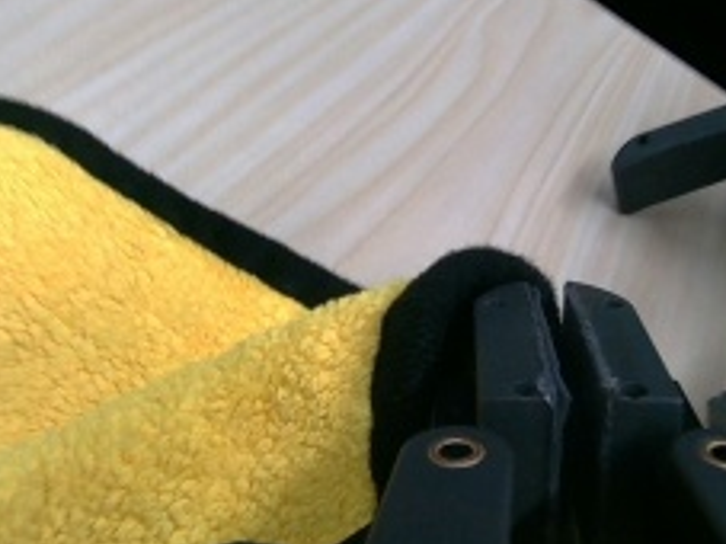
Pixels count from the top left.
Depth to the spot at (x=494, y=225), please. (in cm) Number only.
18.2
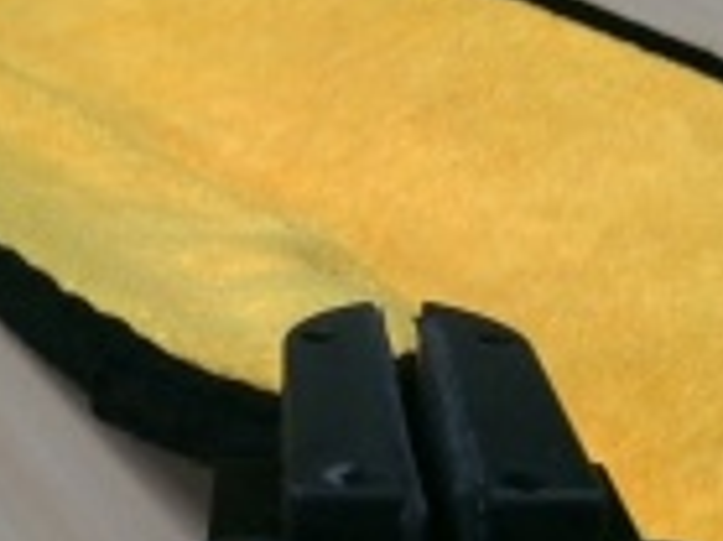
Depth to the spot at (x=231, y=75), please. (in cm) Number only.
34.8
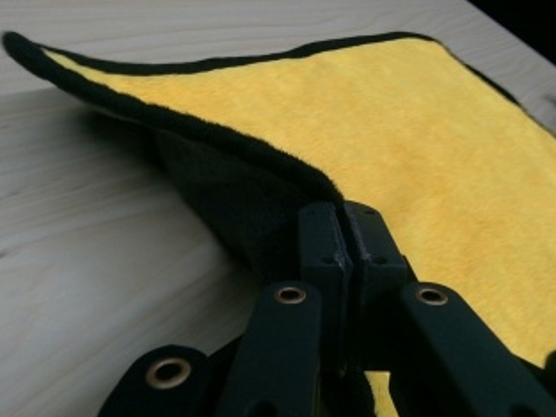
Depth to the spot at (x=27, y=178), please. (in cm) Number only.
14.9
